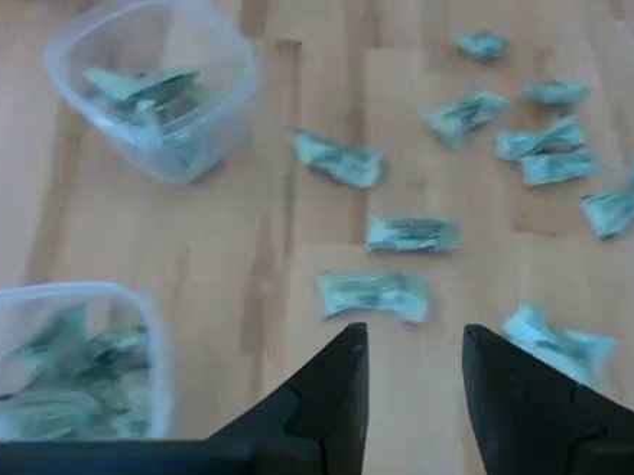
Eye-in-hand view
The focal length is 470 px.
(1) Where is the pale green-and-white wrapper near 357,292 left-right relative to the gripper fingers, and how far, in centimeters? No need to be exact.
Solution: 2 left
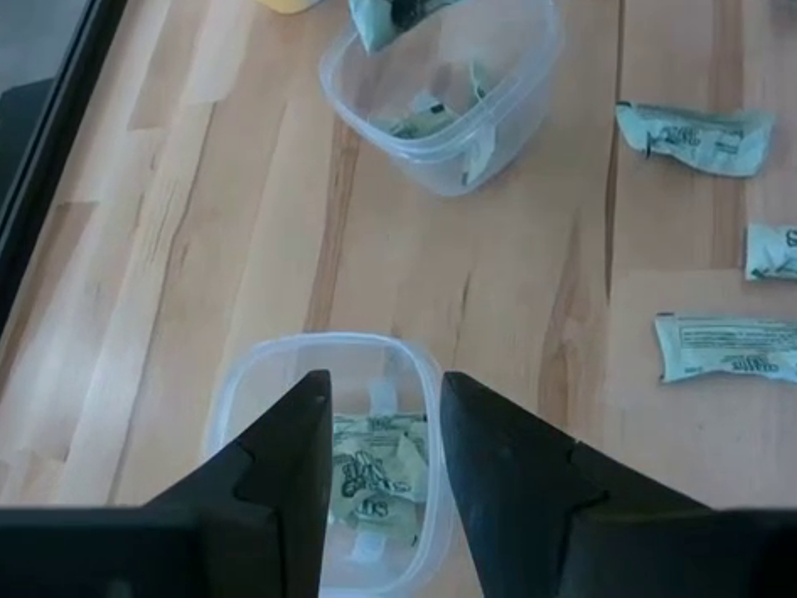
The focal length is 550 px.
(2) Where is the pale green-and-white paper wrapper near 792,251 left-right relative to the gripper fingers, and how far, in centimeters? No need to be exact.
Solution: 14 right
